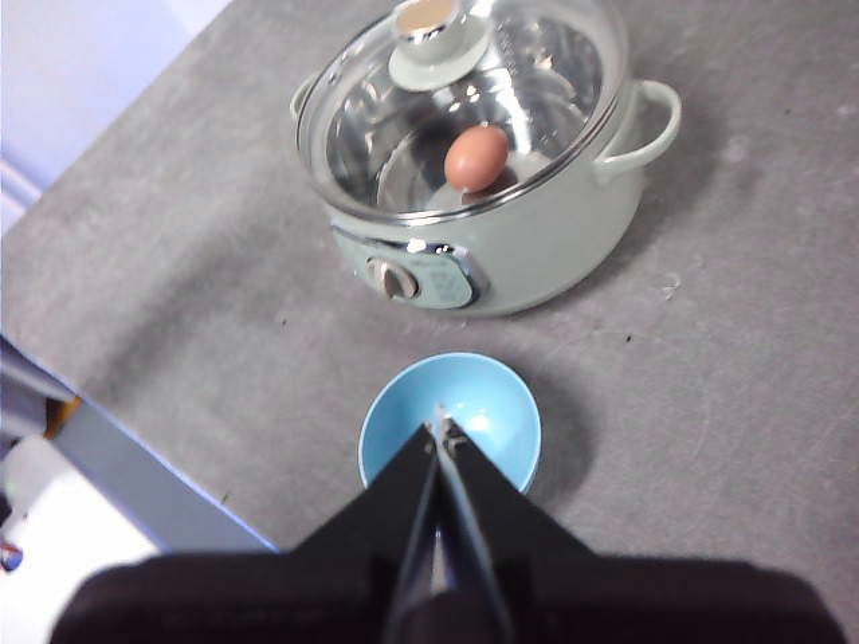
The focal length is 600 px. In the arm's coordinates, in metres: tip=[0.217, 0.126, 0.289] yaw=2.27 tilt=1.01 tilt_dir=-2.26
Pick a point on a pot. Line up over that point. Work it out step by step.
Pot: at (537, 235)
Where the gripper would land: (567, 633)
Gap right in the picture: about 0.017 m, after correcting for the viewing angle (in raw pixels, the point is left of the landing spot)
Gap up in the picture: about 0.212 m
Picture right, in the arm's axes = (cos(yaw), sin(yaw)) = (cos(2.27), sin(2.27)) = (-0.644, 0.765)
Picture up, in the arm's axes = (-sin(yaw), cos(yaw)) = (-0.765, -0.644)
Move = gap right * picture right + gap up * picture up = 0.017 * (-0.644, 0.765) + 0.212 * (-0.765, -0.644) = (-0.173, -0.124) m
New position = tip + move = (0.217, 0.126) + (-0.173, -0.124) = (0.044, 0.002) m
Distance to move = sqrt((-0.173)^2 + (-0.124)^2) = 0.213 m
Already lined up (within 0.02 m)? 0.213 >= 0.02, so no
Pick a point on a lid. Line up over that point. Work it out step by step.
Lid: at (563, 79)
Where the gripper would land: (567, 633)
Gap right in the picture: about 0.051 m
Gap up in the picture: about 0.375 m
Picture right, in the arm's axes = (cos(yaw), sin(yaw)) = (cos(2.27), sin(2.27)) = (-0.644, 0.765)
Picture up, in the arm's axes = (-sin(yaw), cos(yaw)) = (-0.765, -0.644)
Move = gap right * picture right + gap up * picture up = 0.051 * (-0.644, 0.765) + 0.375 * (-0.765, -0.644) = (-0.320, -0.202) m
New position = tip + move = (0.217, 0.126) + (-0.320, -0.202) = (-0.103, -0.076) m
Distance to move = sqrt((-0.320)^2 + (-0.202)^2) = 0.378 m
Already lined up (within 0.02 m)? 0.378 >= 0.02, so no
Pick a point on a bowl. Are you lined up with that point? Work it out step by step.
Bowl: at (465, 403)
Where the gripper would land: (567, 633)
Gap right in the picture: about -0.052 m
Gap up in the picture: about 0.145 m
Picture right, in the arm's axes = (cos(yaw), sin(yaw)) = (cos(2.27), sin(2.27)) = (-0.644, 0.765)
Picture up, in the arm's axes = (-sin(yaw), cos(yaw)) = (-0.765, -0.644)
Move = gap right * picture right + gap up * picture up = -0.052 * (-0.644, 0.765) + 0.145 * (-0.765, -0.644) = (-0.077, -0.133) m
New position = tip + move = (0.217, 0.126) + (-0.077, -0.133) = (0.140, -0.007) m
Distance to move = sqrt((-0.077)^2 + (-0.133)^2) = 0.154 m
Lined up (within 0.02 m)? 0.154 >= 0.02, so no
